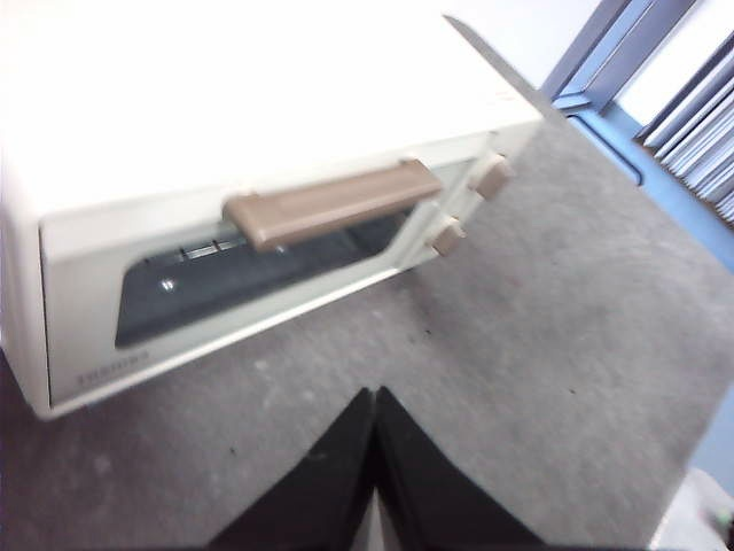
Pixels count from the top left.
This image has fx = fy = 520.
What's the z-distance of the point at (x=469, y=157) from the camera?
=> 382 millimetres
Say which is nearer to the lens: the point at (x=393, y=146) or the point at (x=608, y=358).
=> the point at (x=393, y=146)
Work out whether the point at (x=391, y=437) or the point at (x=601, y=420) is the more distant one.
=> the point at (x=601, y=420)
